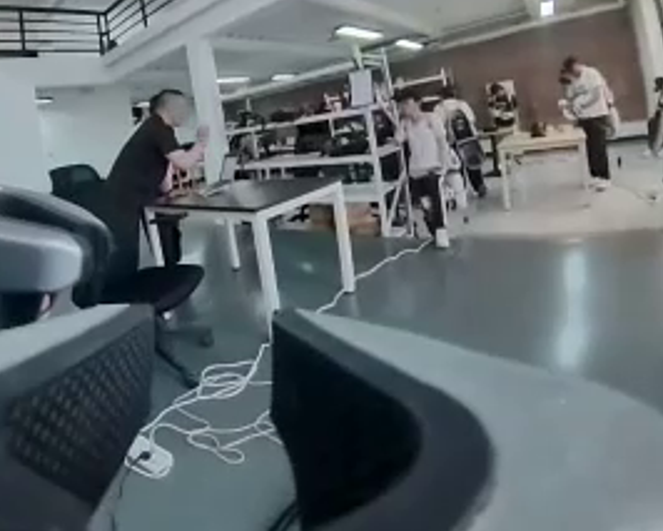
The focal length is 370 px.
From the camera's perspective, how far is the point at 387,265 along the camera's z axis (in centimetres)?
285.1

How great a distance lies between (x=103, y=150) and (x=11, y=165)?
246.0 centimetres

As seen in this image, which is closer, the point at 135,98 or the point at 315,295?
the point at 315,295

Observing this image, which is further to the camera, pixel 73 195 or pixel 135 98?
pixel 135 98

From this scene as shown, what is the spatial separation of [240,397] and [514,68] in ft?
21.58

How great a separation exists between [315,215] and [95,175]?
8.372 ft

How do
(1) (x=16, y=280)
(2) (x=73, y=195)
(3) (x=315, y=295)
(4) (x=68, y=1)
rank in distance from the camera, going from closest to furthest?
(1) (x=16, y=280) → (2) (x=73, y=195) → (3) (x=315, y=295) → (4) (x=68, y=1)

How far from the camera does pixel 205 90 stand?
3760mm

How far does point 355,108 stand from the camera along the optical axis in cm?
300.8

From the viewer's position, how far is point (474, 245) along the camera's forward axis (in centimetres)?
301.2

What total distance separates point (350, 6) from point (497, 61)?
11.296 feet

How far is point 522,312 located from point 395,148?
195.2 cm

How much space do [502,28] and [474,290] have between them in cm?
551.0

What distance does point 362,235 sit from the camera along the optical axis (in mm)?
3528

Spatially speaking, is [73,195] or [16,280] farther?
[73,195]

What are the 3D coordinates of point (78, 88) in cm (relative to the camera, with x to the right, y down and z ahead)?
(-396.5, -260.1, 455.4)

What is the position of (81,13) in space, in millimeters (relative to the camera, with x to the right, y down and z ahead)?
(-3792, -3714, 3980)

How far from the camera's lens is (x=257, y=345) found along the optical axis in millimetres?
2011

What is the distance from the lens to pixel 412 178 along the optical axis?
341.0 centimetres

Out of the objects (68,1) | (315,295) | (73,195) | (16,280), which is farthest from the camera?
(68,1)

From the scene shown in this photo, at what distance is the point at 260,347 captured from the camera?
198.8 cm

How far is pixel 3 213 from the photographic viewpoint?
0.539ft

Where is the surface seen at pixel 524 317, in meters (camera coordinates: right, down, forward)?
(0.961, 0.298, 1.984)
